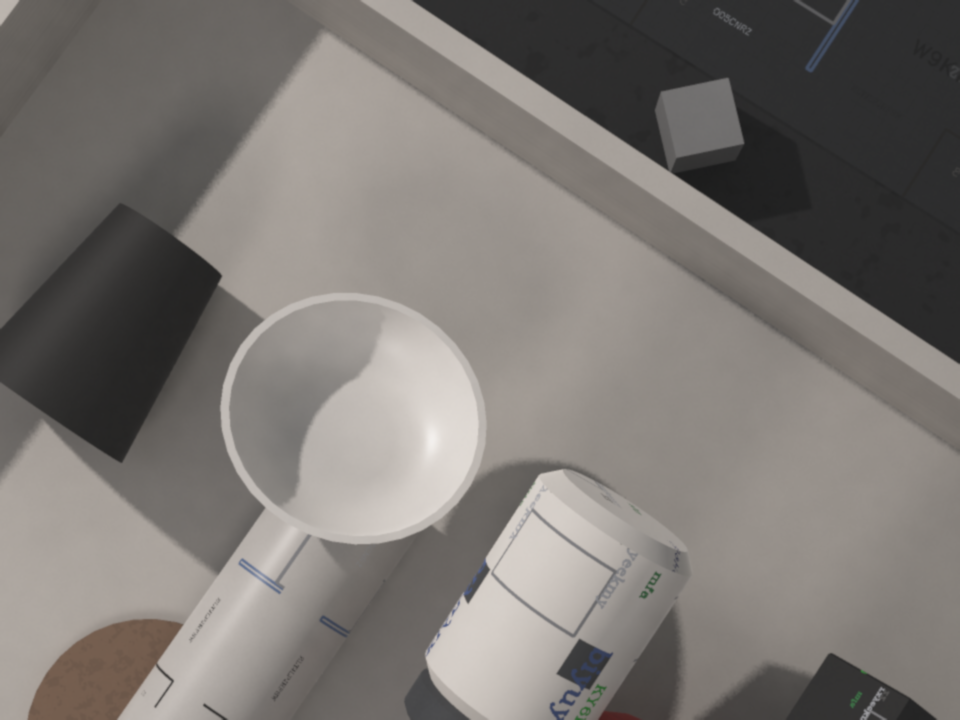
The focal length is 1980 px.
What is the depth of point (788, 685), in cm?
77.2
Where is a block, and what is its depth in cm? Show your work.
Location: (699, 125)
Opposite edges: (691, 86), (707, 165)
Apparent span = sqrt((707 - 691)**2 + (165 - 86)**2) = 81 px
Actual span ~ 3.3 cm
Distance from the camera = focal length * actual span / apparent span = 1980 * 3.3 / 81 = 80.7 cm
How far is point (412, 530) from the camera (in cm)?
69.6
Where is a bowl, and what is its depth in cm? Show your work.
Location: (353, 418)
Opposite edges: (260, 325), (447, 512)
Apparent span = sqrt((447 - 260)**2 + (512 - 325)**2) = 264 px
Actual span ~ 9.6 cm
Distance from the camera = focal length * actual span / apparent span = 1980 * 9.6 / 264 = 72.0 cm
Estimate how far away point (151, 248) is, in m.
0.736
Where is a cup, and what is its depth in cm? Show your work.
Location: (107, 329)
Opposite edges: (48, 415), (169, 233)
Apparent span = sqrt((169 - 48)**2 + (415 - 233)**2) = 219 px
Actual span ~ 8.1 cm
Distance from the camera = focal length * actual span / apparent span = 1980 * 8.1 / 219 = 73.2 cm
